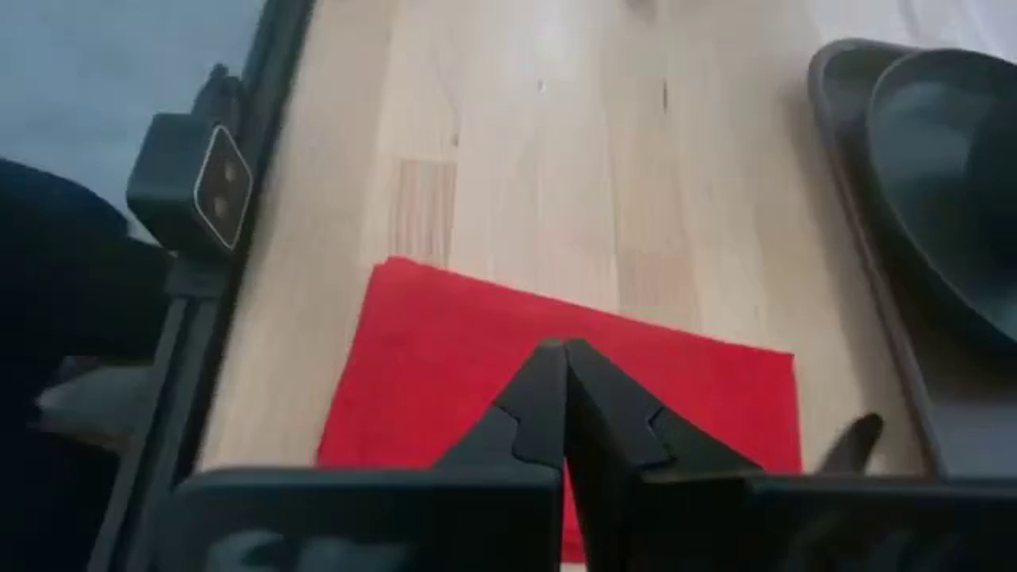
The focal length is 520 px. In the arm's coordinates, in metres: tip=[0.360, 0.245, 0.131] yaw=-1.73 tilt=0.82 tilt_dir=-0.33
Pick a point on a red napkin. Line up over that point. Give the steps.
Red napkin: at (450, 328)
Where the gripper would land: (476, 456)
Gap right in the picture ≈ -0.015 m
Gap up in the picture ≈ 0.059 m
Picture right, in the arm's axes = (cos(yaw), sin(yaw)) = (cos(-1.73), sin(-1.73)) = (-0.159, -0.987)
Picture up, in the arm's axes = (-sin(yaw), cos(yaw)) = (0.987, -0.159)
Move = gap right · picture right + gap up · picture up = -0.015 · (-0.159, -0.987) + 0.059 · (0.987, -0.159) = (0.061, 0.005) m
Goal = tip + move = (0.360, 0.245) + (0.061, 0.005) = (0.421, 0.250) m
Length of the move = √(0.061² + 0.005²) = 0.061 m
Lined up before moving (within 0.02 m)? 0.061 ≥ 0.02, so no
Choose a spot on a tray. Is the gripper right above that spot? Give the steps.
Tray: at (958, 380)
Where the gripper would land: (476, 456)
Gap right in the picture ≈ 0.289 m
Gap up in the picture ≈ 0.049 m
Picture right, in the arm's axes = (cos(yaw), sin(yaw)) = (cos(-1.73), sin(-1.73)) = (-0.159, -0.987)
Picture up, in the arm's axes = (-sin(yaw), cos(yaw)) = (0.987, -0.159)
Move = gap right · picture right + gap up · picture up = 0.289 · (-0.159, -0.987) + 0.049 · (0.987, -0.159) = (0.002, -0.293) m
Goal = tip + move = (0.360, 0.245) + (0.002, -0.293) = (0.362, -0.048) m
Length of the move = √(0.002² + (-0.293)²) = 0.293 m
Lined up (within 0.02 m)? 0.293 ≥ 0.02, so no
